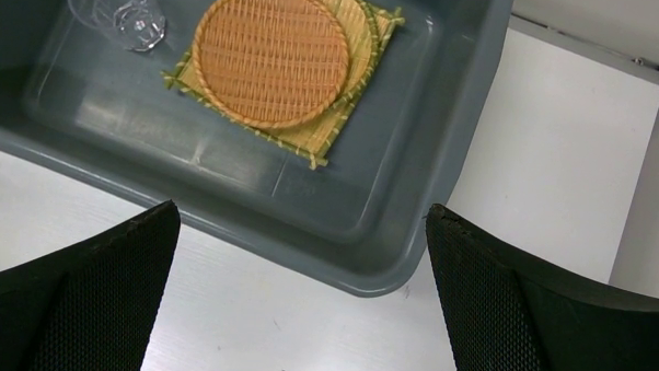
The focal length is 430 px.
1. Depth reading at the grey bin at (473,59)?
It's about 40.2 cm away.
